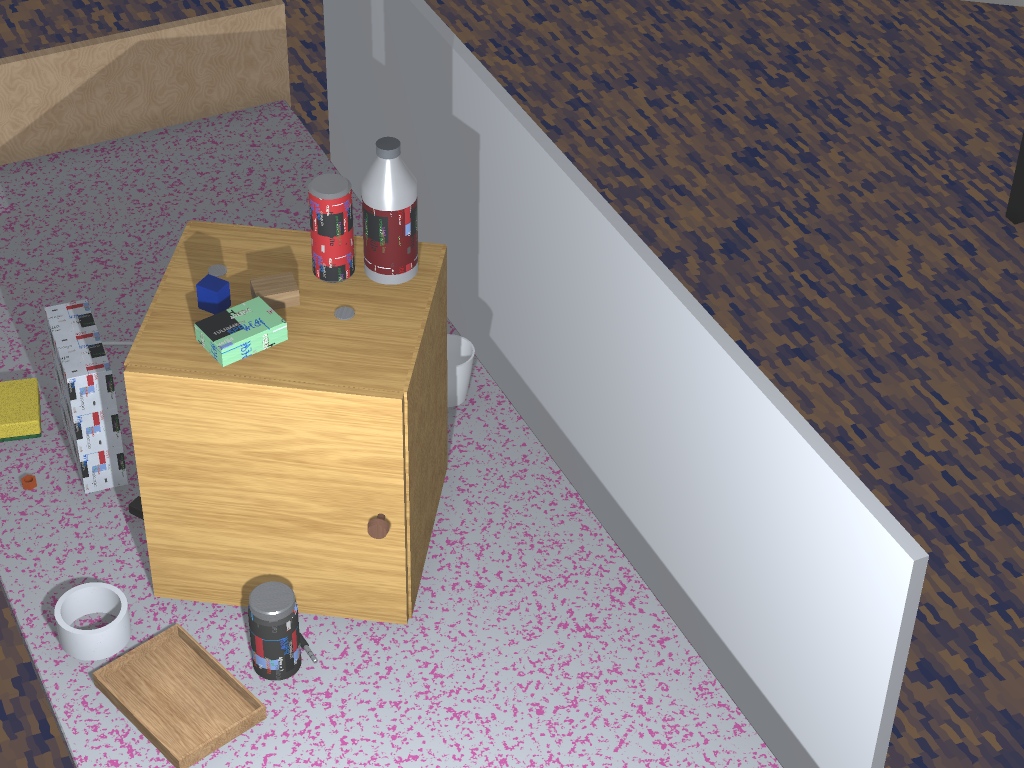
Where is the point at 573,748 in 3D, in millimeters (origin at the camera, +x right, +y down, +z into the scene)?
(75, 443, 2421)

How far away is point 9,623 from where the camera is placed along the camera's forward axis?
137.90 inches

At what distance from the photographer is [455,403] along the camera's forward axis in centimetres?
290.4

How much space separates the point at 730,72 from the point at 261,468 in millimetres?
2836

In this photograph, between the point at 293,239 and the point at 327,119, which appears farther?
the point at 327,119

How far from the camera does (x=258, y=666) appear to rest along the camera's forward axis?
248.3 centimetres

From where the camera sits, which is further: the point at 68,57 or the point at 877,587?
the point at 68,57

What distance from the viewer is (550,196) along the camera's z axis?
110.46 inches

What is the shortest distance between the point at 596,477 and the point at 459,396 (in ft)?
0.776

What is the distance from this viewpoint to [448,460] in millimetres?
2818

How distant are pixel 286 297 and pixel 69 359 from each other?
0.379m

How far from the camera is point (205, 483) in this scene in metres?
2.456

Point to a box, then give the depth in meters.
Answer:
[241,331], 2.375 meters

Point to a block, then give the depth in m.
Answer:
[276,290], 2.445 m

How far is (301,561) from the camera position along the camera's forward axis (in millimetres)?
2521

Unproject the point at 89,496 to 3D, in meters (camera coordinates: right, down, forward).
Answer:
(-0.582, 0.155, 2.747)

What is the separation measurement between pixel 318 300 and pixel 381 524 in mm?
290

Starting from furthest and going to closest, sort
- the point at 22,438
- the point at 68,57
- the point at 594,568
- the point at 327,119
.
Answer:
the point at 327,119
the point at 68,57
the point at 22,438
the point at 594,568

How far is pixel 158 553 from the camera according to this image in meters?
2.546
